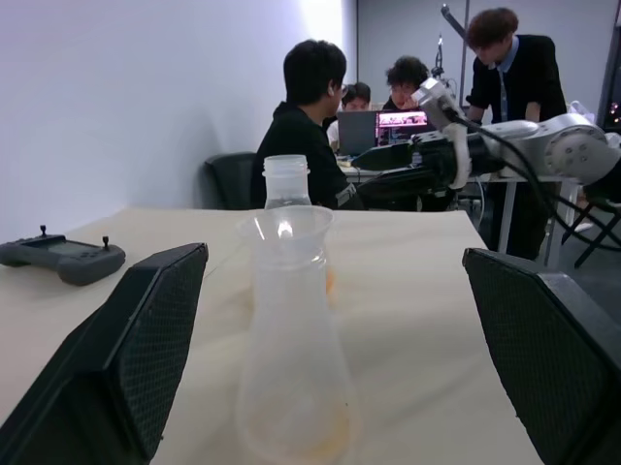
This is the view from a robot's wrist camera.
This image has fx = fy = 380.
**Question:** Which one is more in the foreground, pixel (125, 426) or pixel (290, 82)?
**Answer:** pixel (125, 426)

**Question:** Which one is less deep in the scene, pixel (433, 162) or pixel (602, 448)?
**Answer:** pixel (602, 448)

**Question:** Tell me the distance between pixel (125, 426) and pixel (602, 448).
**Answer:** approximately 7.6 cm

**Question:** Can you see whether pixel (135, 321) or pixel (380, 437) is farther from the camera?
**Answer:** pixel (380, 437)

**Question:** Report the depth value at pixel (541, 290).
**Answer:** approximately 7.0 cm

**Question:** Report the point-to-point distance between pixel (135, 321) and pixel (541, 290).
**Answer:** approximately 7.2 cm

